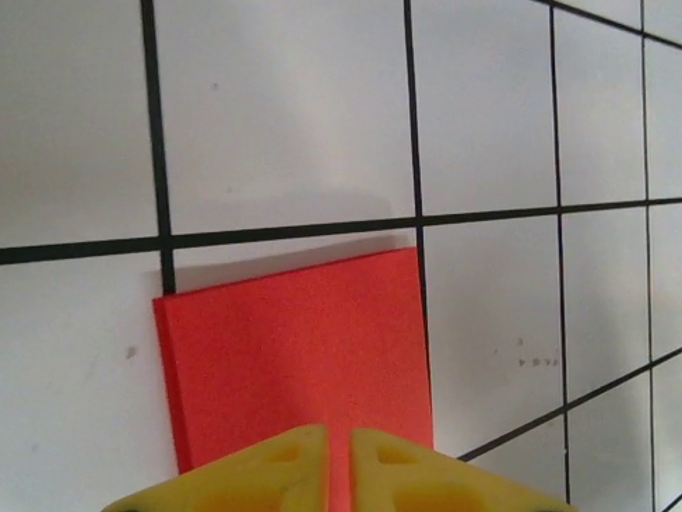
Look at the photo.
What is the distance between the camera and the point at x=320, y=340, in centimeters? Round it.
18
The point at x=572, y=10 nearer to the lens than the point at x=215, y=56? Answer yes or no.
no
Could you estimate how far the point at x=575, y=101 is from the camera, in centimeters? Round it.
28
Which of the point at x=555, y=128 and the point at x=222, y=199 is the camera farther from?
point at x=555, y=128
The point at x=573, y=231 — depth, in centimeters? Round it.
28
